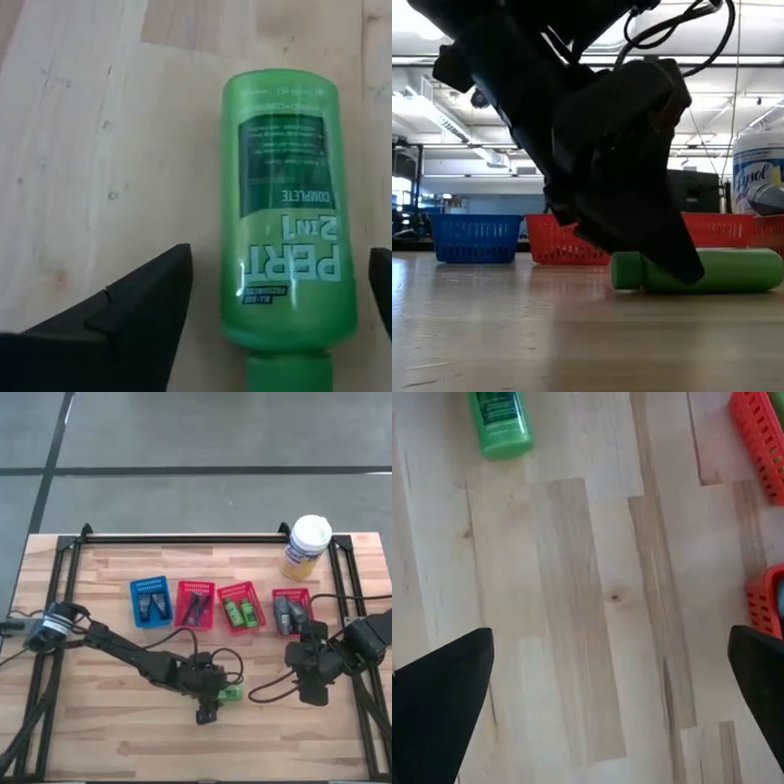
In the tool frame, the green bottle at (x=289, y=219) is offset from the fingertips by 0.0 inches to the right, 0.8 inches up and 0.5 inches back.
